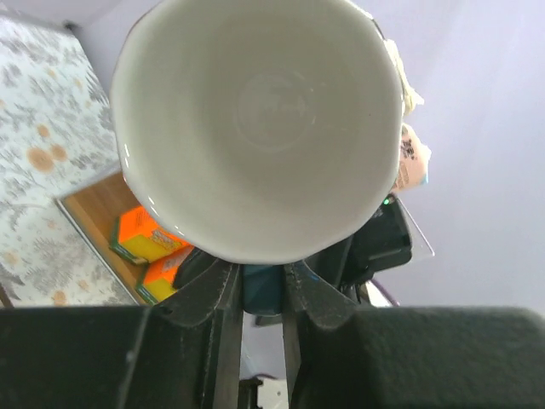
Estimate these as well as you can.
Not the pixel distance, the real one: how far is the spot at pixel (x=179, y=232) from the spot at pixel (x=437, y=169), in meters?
A string stretched from the spot at pixel (x=179, y=232) to the spot at pixel (x=437, y=169) would measure 0.694 m.

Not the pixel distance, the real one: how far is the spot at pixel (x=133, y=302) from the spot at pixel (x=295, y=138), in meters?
A string stretched from the spot at pixel (x=133, y=302) to the spot at pixel (x=295, y=138) would measure 0.546 m.

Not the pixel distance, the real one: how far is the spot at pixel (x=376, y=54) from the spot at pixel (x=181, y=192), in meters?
A string stretched from the spot at pixel (x=376, y=54) to the spot at pixel (x=181, y=192) would measure 0.069 m.

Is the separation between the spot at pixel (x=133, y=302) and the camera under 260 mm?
no

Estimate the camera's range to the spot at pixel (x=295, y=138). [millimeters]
Seen from the camera, the spot at pixel (x=295, y=138) lies at a depth of 113 mm.

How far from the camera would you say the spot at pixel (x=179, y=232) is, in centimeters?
The spot at pixel (x=179, y=232) lies at roughly 9.9 cm from the camera.

